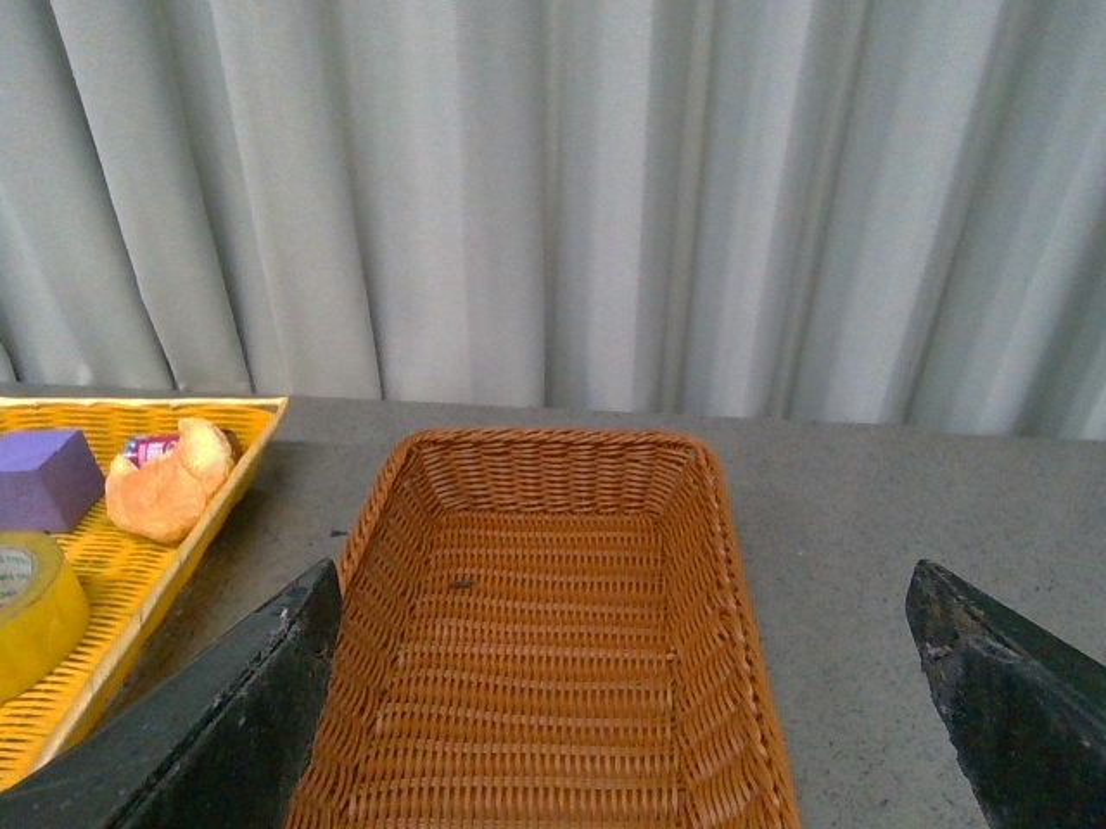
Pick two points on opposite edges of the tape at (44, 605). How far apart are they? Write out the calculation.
True size ≈ 9.2 cm
Edges: (44, 536), (44, 676)
Size in pixels = 676 - 536 = 140 px
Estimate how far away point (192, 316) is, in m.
0.679
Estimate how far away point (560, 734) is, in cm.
37.2
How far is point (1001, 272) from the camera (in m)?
0.614
